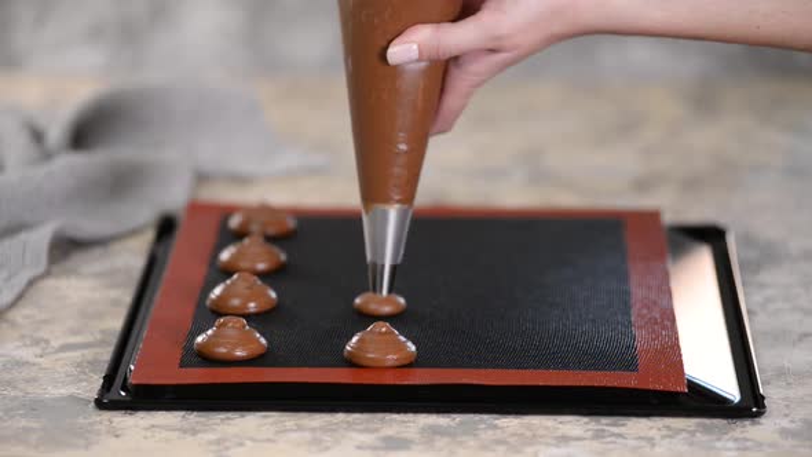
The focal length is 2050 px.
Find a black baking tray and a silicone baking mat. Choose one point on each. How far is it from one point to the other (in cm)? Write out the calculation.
Black baking tray: pixel (442, 394), depth ≈ 110.3 cm
Silicone baking mat: pixel (452, 303), depth ≈ 122.9 cm
Difference across the image ≈ 4.5 cm
Depth difference = 122.9 − 110.3 = 12.6 cm
Straight-line distance = √(difference across the image² + depth difference²) = √(4.5² + 12.6²) = 13.4 cm
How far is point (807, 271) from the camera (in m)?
1.336
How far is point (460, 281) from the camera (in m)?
1.271
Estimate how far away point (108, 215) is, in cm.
141.6
